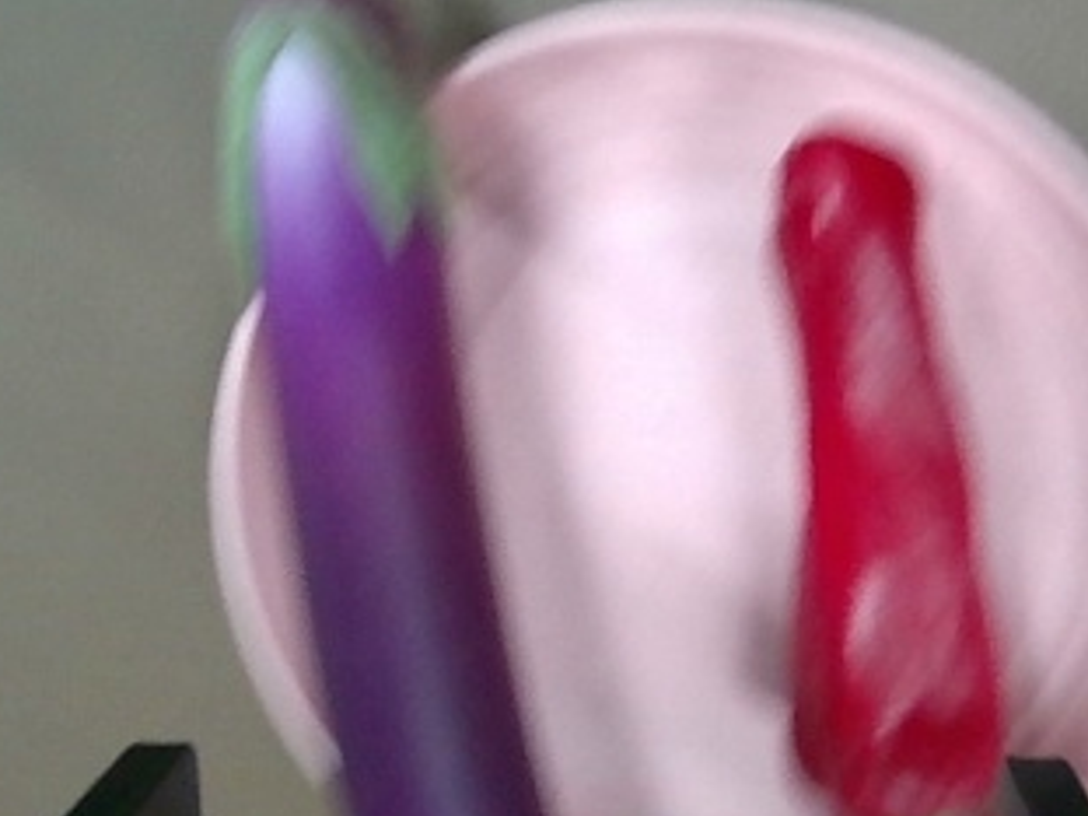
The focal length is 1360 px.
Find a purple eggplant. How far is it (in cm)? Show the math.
Pixel: (400, 555)
Edges: (293, 523), (475, 487)
Size in pixels = √((475 - 293)² + (523 - 487)²) = 186 px
True size ≈ 3.3 cm
Depth = focal length × true size / size in pixels = 1360 × 3.3 / 186 = 24.1 cm
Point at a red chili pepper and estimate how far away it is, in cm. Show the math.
Pixel: (886, 520)
Edges: (795, 616), (988, 611)
Size in pixels = √((988 - 795)² + (616 - 611)²) = 193 px
True size ≈ 3.4 cm
Depth = focal length × true size / size in pixels = 1360 × 3.4 / 193 = 24.0 cm
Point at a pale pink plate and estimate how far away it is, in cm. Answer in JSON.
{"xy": [645, 481], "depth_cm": 28.5}
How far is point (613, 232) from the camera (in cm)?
27.7
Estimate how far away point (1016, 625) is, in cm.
27.0
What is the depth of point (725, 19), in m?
0.247
